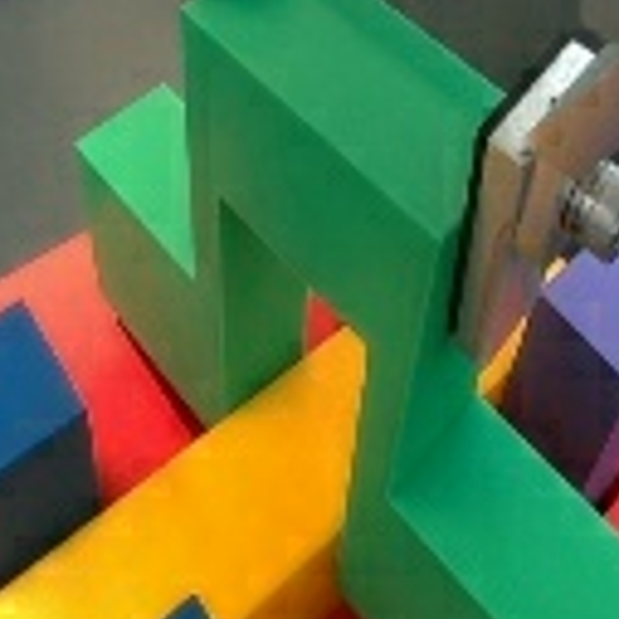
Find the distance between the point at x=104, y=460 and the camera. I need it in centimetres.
21.7 centimetres from the camera.
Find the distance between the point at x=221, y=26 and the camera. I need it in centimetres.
It's roughly 13.5 centimetres from the lens.
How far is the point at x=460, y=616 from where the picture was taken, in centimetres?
The camera is 14.7 centimetres from the point at x=460, y=616.
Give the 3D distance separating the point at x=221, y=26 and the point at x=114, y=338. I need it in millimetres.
I'd say 125 millimetres.
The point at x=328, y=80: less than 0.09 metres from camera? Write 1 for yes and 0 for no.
0
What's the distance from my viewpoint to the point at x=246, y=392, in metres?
Somewhere near 0.197 metres.
